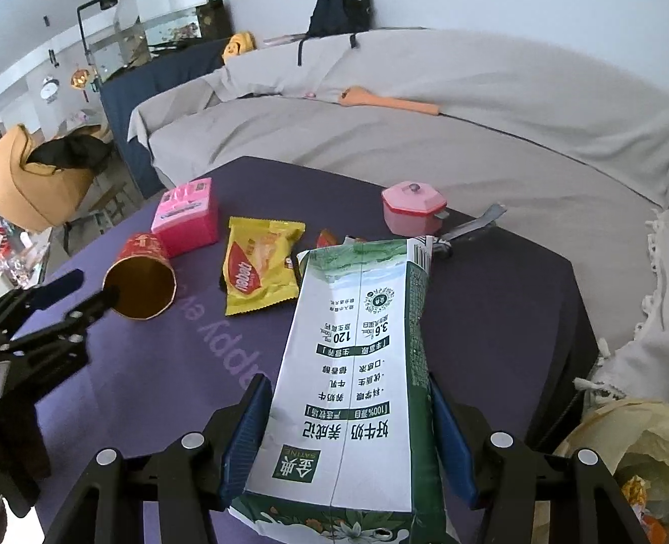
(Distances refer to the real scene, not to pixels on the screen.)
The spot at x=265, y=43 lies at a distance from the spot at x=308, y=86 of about 49.2 cm.
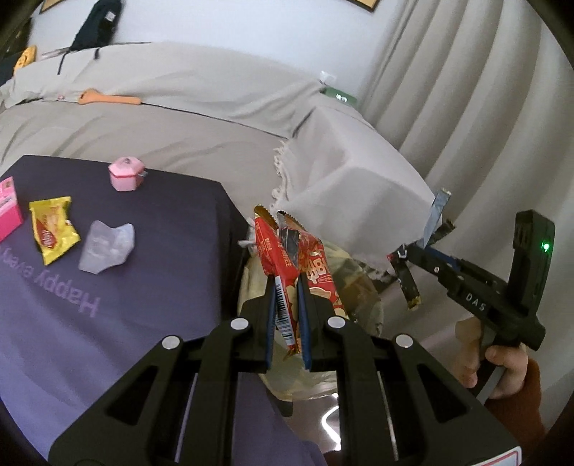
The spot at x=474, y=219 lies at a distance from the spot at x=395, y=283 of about 26.0 cm.
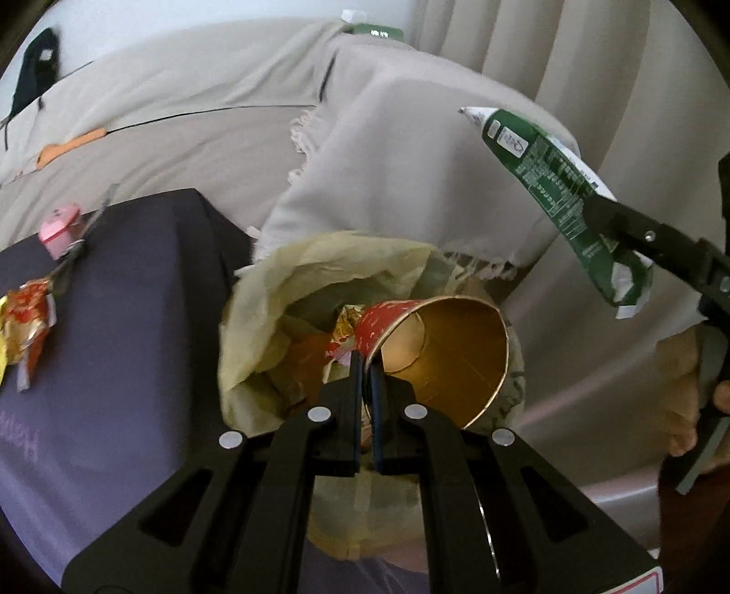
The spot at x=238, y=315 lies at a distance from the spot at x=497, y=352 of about 14.9 cm.
